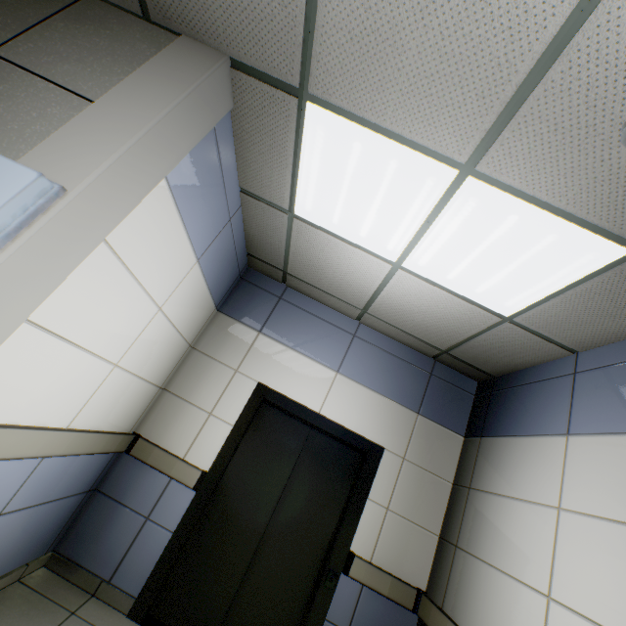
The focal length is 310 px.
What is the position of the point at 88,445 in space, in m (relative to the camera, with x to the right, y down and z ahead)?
(-1.64, 0.97, 2.29)

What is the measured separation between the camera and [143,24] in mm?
1812

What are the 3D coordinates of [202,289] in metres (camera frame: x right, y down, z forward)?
(-1.05, -0.23, 2.97)

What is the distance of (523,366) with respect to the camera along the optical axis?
9.89 feet

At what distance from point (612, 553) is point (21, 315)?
312cm

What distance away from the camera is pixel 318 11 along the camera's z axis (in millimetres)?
1404

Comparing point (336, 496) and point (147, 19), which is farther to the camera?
point (336, 496)

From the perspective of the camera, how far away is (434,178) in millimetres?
1820

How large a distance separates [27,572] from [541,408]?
425 centimetres

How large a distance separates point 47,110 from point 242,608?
12.5 feet

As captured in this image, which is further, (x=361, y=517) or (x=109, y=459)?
(x=361, y=517)

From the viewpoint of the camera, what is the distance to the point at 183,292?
265cm

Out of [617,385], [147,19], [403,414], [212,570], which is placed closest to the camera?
[147,19]

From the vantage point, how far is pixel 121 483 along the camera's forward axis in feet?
9.44

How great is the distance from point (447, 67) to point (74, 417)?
286 cm

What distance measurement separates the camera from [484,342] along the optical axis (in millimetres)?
2979

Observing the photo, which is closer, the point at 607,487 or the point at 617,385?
the point at 607,487

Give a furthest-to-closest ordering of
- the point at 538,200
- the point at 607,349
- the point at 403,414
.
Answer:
the point at 403,414 > the point at 607,349 > the point at 538,200

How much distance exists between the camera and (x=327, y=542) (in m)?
3.01

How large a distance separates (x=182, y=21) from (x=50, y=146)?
1031mm

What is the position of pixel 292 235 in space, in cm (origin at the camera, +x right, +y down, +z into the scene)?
(-19, -72, 292)

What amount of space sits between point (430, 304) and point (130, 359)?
254cm

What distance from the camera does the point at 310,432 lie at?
336cm
